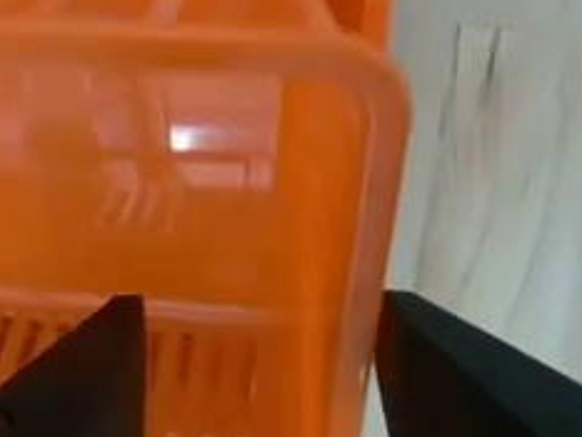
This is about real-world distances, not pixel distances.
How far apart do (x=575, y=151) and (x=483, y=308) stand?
5.2cm

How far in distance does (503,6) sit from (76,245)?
130 millimetres

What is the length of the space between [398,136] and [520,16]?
0.15 metres

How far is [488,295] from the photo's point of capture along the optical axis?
0.24m

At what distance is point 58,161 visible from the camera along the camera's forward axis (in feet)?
0.61

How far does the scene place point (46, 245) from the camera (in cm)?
19.2

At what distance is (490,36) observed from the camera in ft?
0.74

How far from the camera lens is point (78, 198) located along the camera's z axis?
0.617 feet

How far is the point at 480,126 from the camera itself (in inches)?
9.16

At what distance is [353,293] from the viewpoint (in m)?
0.11

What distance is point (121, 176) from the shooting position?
186mm

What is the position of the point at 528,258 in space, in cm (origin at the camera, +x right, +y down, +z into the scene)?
(6.6, 1.1, 24.2)

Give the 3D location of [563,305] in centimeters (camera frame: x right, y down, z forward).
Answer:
(7.7, 2.5, 24.5)

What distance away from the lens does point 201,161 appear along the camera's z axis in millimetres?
183

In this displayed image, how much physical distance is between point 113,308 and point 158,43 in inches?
1.31

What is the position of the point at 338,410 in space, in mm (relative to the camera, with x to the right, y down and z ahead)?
(6, 28, 119)
